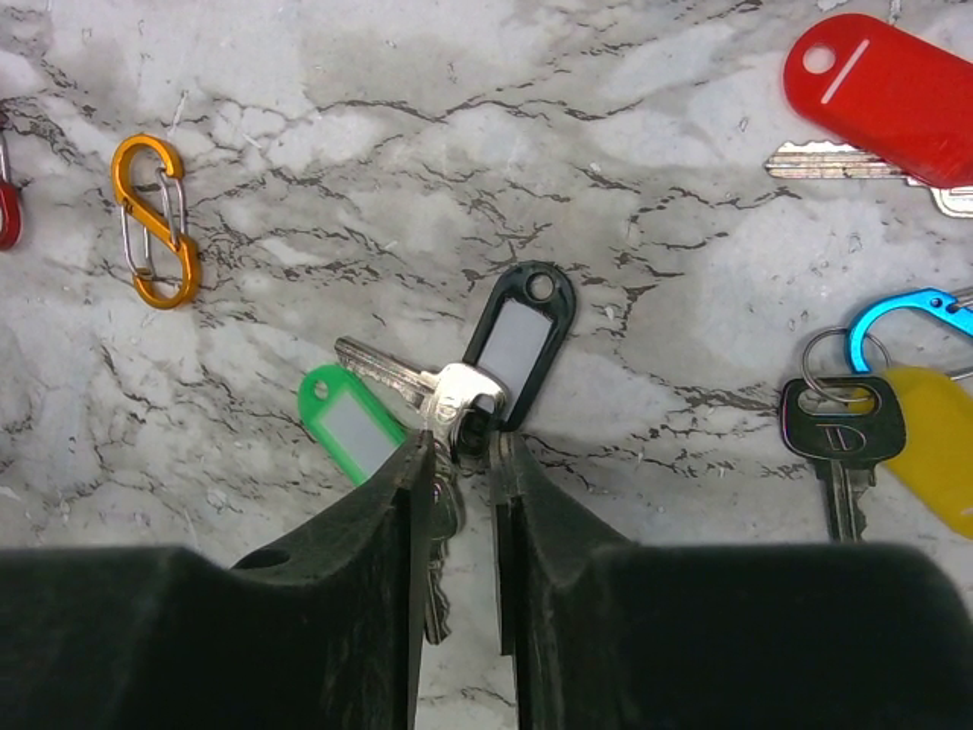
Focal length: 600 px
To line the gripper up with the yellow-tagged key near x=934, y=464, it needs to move four inches right.
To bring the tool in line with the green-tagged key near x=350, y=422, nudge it left.
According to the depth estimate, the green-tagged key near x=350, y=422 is seven inches from the camera.
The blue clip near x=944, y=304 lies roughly four inches from the fingertips.
